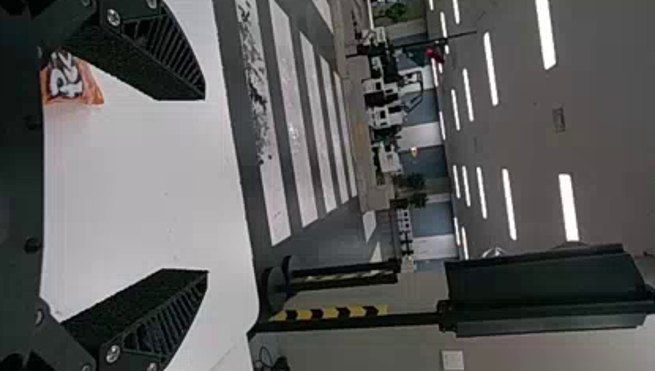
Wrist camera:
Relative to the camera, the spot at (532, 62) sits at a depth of 4.15 m.
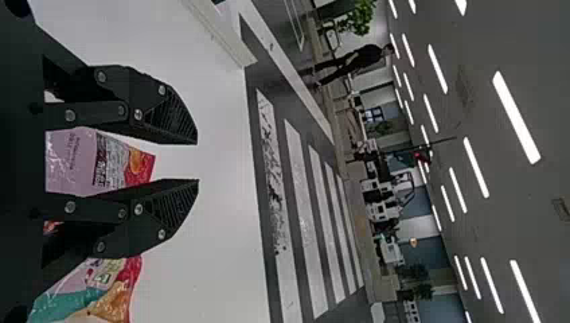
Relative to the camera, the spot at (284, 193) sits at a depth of 2.96 m.
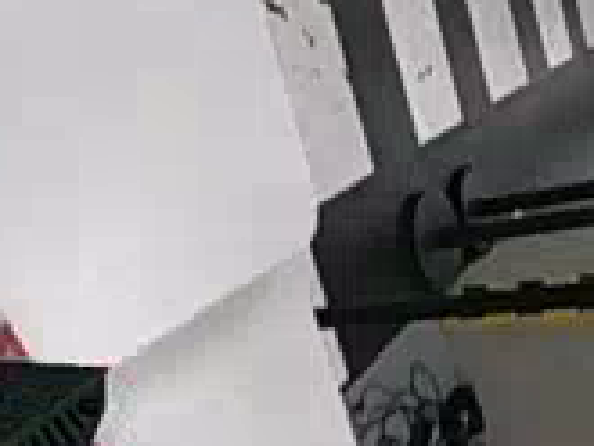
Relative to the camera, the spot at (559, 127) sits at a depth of 3.84 m.
